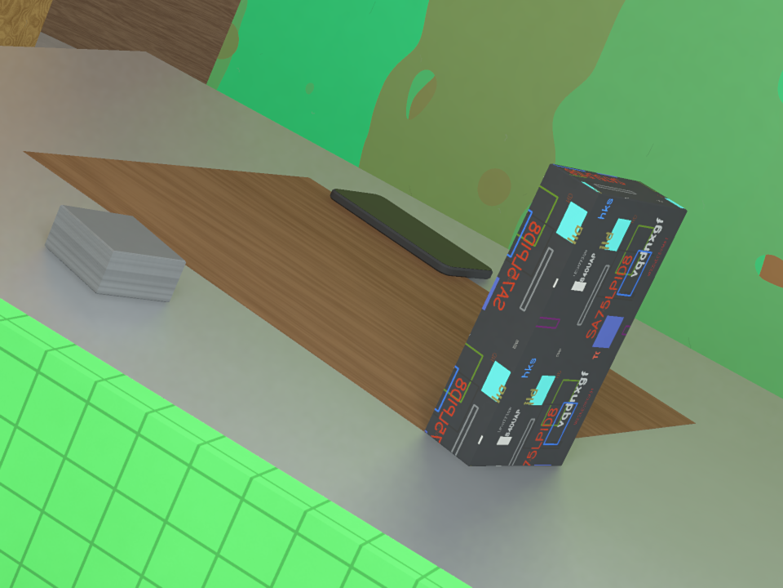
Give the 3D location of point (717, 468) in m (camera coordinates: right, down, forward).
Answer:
(0.235, 0.126, 1.378)

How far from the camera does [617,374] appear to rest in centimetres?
149.7

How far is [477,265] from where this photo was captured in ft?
5.241

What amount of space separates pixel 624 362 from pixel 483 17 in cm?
50.4

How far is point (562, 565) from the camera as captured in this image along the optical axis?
3.531 feet

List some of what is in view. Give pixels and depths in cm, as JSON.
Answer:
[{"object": "box", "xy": [555, 318], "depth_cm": 114.4}]

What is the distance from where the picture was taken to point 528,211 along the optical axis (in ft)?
3.752

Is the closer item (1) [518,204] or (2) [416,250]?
(2) [416,250]

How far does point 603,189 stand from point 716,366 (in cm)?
56.7

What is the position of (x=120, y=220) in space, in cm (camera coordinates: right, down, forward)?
(-17.3, -4.7, 122.0)

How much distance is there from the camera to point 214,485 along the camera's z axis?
0.686 m

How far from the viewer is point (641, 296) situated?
3.930 feet

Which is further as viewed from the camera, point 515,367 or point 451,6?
point 451,6

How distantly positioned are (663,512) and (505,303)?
19.3 centimetres

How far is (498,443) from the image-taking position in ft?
3.840

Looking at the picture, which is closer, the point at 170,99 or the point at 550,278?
the point at 550,278

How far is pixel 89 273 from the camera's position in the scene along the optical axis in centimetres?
117.2

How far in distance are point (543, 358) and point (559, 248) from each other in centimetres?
7.3
